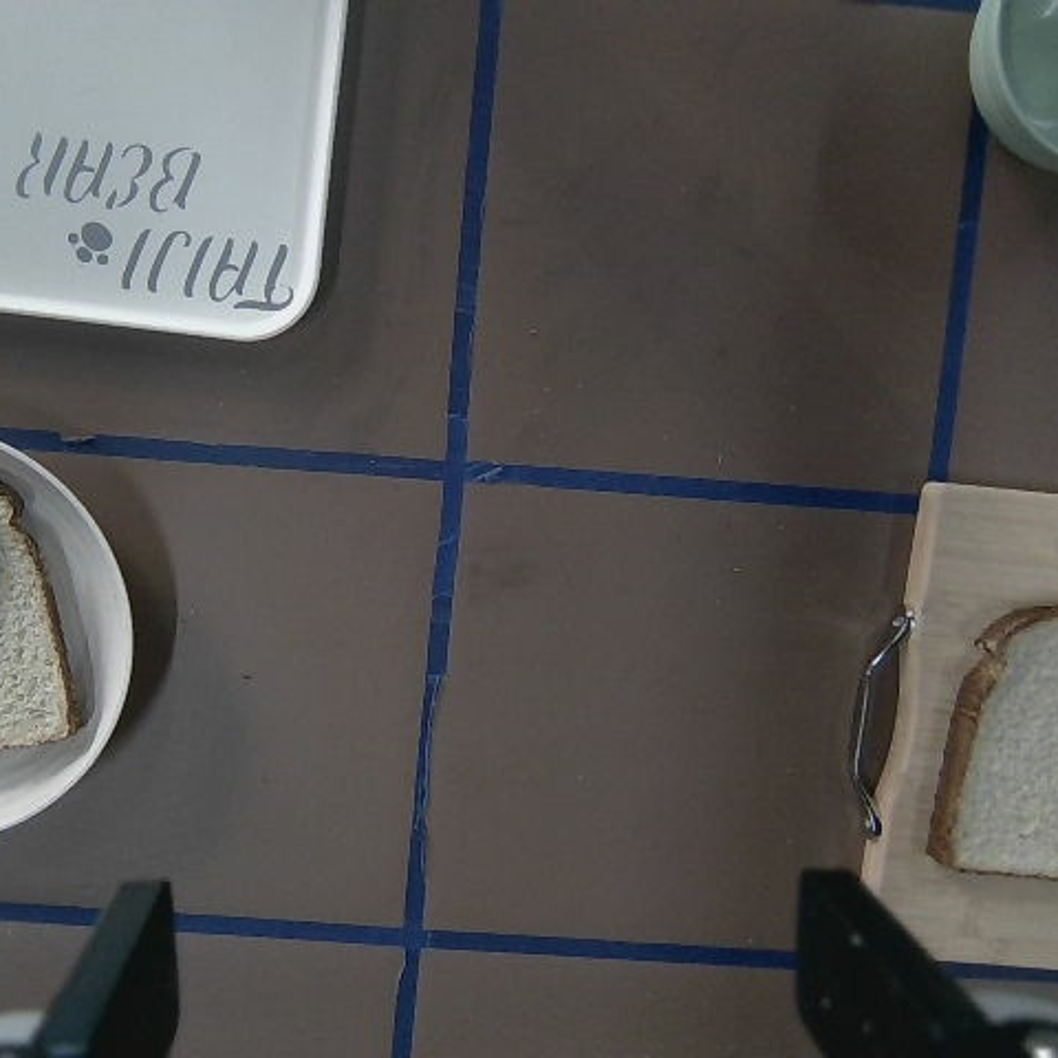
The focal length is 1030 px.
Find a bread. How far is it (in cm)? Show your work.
Location: (1019, 810)
Endpoints: (1016, 611), (1016, 873)
Size in the image = 873 - 611 = 262 px
Actual size ~ 12.8 cm
Distance = focal length * actual size / size in the image = 1030 * 12.8 / 262 = 50.3 cm
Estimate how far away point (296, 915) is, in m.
0.516
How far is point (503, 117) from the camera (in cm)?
47.5
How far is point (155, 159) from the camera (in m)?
0.473
